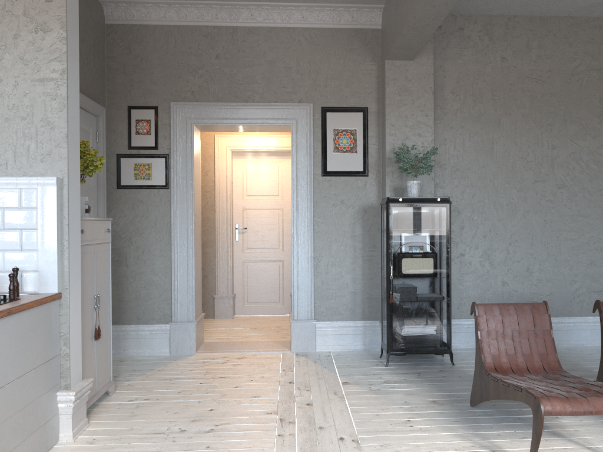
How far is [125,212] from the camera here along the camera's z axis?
195 inches

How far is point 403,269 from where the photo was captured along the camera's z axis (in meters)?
4.50

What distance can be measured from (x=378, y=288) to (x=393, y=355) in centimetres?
66

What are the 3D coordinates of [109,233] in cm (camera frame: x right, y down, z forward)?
(-156, 5, 380)

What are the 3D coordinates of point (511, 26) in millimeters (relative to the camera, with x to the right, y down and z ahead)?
(1864, -1983, 5188)

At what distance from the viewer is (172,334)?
4.95 metres

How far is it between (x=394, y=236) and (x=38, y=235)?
107 inches

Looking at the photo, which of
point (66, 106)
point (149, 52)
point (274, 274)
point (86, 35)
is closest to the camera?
point (66, 106)

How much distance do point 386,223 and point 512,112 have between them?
1867mm

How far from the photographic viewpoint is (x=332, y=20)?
199 inches

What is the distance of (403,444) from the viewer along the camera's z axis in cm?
292

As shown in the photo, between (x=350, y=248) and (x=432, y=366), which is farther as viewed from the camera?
(x=350, y=248)

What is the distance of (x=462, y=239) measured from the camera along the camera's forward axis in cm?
517

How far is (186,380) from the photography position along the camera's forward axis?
4.14 metres

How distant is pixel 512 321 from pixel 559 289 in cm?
214

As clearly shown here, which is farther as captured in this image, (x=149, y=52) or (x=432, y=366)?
(x=149, y=52)

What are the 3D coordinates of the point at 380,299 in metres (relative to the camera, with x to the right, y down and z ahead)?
(0.56, 0.72, 5.12)

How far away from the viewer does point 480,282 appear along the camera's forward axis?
5.18 metres

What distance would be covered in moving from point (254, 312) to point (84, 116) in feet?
11.5

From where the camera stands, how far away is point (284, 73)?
504 centimetres

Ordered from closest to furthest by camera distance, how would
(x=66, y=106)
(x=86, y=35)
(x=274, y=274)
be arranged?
(x=66, y=106)
(x=86, y=35)
(x=274, y=274)

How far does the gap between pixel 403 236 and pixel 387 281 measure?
412mm
